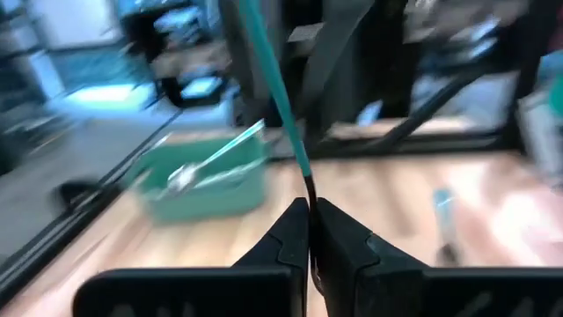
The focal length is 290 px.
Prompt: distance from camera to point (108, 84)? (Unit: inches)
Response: Roughly 165.3 inches.

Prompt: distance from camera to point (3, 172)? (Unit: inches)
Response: Roughly 99.7 inches.

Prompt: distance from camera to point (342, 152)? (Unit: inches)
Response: Roughly 21.6 inches.

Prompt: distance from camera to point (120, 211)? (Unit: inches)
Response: Roughly 18.4 inches.

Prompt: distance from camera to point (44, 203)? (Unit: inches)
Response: Roughly 81.2 inches.

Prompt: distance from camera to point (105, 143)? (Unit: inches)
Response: Roughly 118.2 inches.

